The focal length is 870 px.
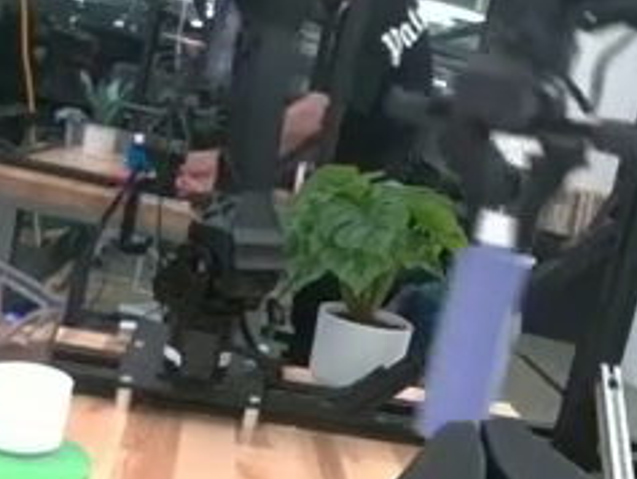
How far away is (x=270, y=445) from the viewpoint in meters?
0.719

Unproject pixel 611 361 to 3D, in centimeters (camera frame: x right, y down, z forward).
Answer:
(27.7, 11.5, 79.5)

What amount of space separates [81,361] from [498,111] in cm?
44.8

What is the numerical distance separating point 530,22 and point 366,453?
0.385 m

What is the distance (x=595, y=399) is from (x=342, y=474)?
0.864 feet

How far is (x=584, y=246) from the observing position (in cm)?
78.4

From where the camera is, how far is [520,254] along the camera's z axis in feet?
1.923

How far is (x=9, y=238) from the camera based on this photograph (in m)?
2.111

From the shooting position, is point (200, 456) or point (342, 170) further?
point (342, 170)

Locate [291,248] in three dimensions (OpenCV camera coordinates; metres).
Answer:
(-0.023, 0.010, 0.853)

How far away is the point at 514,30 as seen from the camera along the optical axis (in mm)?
546

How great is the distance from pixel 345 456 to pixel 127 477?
7.65 inches

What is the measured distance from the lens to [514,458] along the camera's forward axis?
9.0cm

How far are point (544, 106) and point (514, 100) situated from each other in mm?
19

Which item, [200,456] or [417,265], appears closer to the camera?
[200,456]

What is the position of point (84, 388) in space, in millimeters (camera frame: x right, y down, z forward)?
(-196, 128, 756)

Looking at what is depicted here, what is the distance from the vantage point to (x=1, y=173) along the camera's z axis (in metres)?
2.112

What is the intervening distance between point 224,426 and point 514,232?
12.27 inches

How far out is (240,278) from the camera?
28.66 inches

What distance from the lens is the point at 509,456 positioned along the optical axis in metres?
0.091
